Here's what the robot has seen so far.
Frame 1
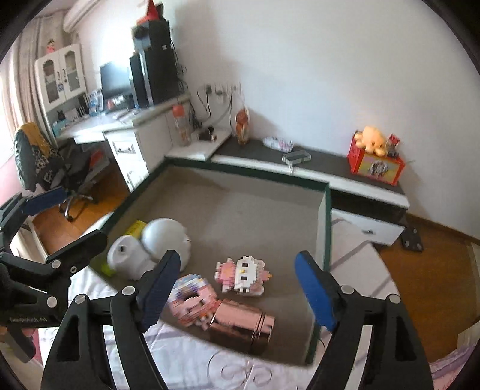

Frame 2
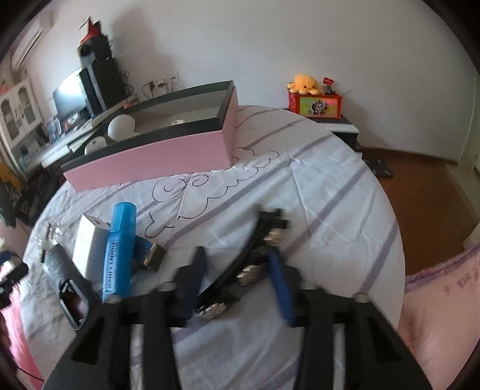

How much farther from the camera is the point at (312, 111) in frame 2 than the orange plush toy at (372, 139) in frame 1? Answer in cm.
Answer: 22.4 centimetres
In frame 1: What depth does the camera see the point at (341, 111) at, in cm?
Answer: 84.1 centimetres
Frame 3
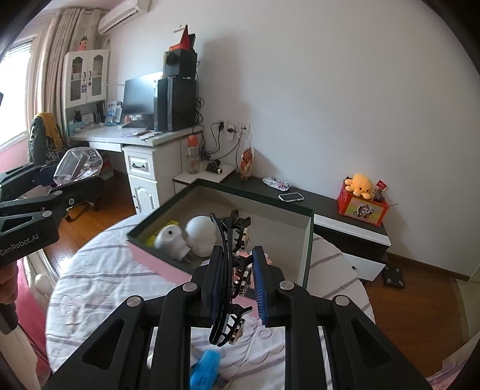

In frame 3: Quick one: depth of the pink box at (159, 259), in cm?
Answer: 23.8 centimetres
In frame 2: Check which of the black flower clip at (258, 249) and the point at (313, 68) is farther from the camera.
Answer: the point at (313, 68)
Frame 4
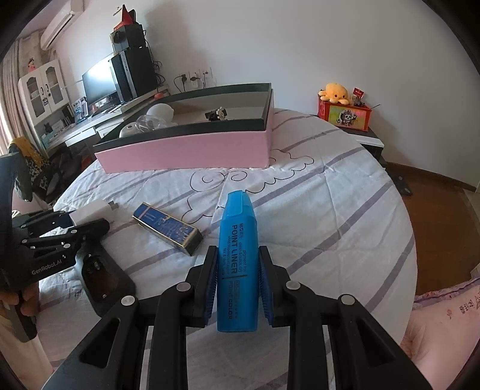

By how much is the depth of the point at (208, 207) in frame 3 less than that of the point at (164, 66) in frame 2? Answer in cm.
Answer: 50.3 centimetres
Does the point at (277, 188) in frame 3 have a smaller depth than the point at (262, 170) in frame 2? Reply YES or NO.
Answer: NO
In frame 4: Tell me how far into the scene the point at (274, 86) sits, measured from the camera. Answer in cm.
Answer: 102.9 centimetres
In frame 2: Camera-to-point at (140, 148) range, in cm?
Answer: 17.7 centimetres
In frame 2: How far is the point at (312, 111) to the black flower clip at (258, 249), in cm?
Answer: 111.4 centimetres
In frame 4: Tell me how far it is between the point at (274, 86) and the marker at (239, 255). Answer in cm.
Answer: 125.9 centimetres
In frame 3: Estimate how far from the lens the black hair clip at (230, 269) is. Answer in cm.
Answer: 10.3 centimetres
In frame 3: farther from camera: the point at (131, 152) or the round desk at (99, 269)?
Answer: the point at (131, 152)
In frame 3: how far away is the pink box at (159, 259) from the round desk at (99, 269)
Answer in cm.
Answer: 13.2 centimetres
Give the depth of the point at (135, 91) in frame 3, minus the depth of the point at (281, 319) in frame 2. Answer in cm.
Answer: 110.6 centimetres
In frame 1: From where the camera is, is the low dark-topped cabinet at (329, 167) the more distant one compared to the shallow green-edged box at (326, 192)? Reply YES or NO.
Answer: YES
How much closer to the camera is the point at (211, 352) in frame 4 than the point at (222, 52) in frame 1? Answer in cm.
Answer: 74.0 centimetres
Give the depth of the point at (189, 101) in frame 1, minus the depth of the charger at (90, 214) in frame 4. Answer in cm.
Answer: 94.9 centimetres
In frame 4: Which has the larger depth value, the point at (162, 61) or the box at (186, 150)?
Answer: the point at (162, 61)
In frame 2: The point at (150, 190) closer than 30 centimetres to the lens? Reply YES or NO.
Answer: YES
